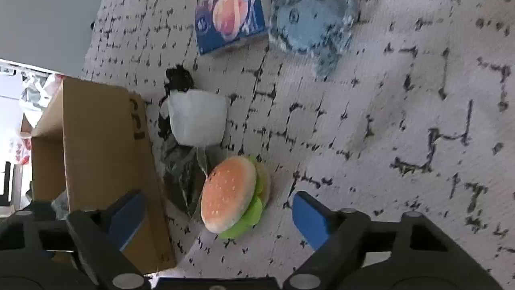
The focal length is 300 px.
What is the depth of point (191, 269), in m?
0.246
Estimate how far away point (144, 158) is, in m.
0.298
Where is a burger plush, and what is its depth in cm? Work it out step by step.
Location: (234, 199)
Endpoints: (217, 234), (252, 157)
Span in pixels = √((252 − 217)² + (234 − 157)²) = 85 px
Real span ≈ 5.7 cm
Depth = focal length × real span / span in pixels = 300 × 5.7 / 85 = 20.1 cm
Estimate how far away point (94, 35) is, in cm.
44.1
